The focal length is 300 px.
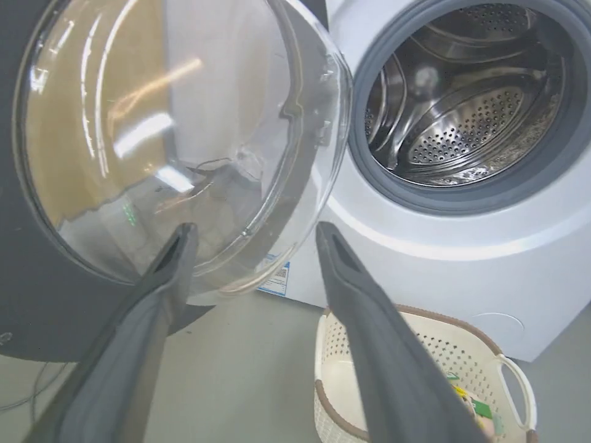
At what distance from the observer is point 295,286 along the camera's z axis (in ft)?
2.256

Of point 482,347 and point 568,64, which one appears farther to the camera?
point 482,347

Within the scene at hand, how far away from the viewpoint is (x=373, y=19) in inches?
16.31

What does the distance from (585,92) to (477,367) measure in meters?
0.441

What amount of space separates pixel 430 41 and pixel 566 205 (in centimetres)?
43.6

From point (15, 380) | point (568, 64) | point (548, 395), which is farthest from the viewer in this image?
point (548, 395)

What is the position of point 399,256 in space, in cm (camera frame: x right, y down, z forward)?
(18.9, 6.5, 58.3)

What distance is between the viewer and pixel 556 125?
46.1 cm

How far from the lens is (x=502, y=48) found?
2.055 ft

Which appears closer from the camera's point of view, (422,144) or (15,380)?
(15,380)

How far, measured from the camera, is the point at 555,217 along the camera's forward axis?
0.500 metres

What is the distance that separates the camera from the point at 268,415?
532mm

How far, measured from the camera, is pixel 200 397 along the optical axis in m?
0.540

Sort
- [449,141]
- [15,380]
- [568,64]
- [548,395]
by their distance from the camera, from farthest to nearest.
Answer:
[449,141], [548,395], [15,380], [568,64]

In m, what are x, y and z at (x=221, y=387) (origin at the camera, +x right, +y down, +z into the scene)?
(-0.142, 0.316, 0.562)

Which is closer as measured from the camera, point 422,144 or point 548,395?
point 548,395

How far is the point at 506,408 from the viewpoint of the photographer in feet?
1.516

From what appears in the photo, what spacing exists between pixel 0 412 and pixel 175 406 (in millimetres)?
308

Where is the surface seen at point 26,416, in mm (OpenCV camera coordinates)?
(-467, 343, 460)

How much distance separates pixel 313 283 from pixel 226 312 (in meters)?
0.220

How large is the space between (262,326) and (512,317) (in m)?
0.494

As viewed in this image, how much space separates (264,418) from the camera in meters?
0.528

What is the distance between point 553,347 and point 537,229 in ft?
1.298
